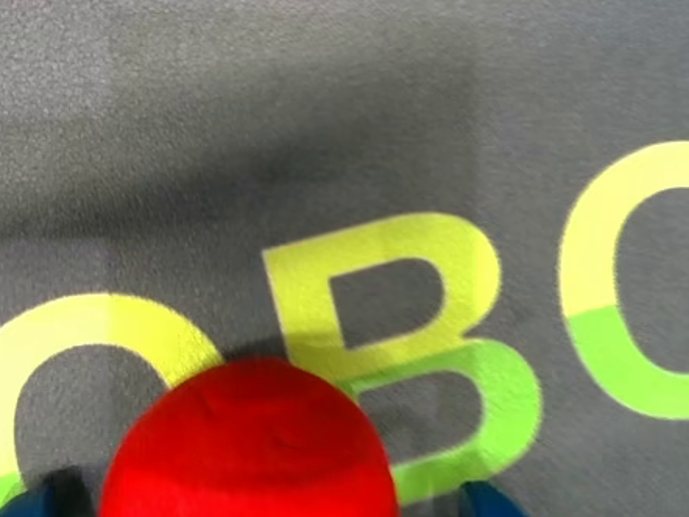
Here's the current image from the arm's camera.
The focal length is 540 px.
From the viewpoint of this photo, the spot at pixel column 353, row 112 is 8.2 cm away.
Along the camera's viewing axis, the spot at pixel column 359, row 142 is 8.3 cm out.
The spot at pixel column 484, row 150 sits 8.6 cm from the camera.
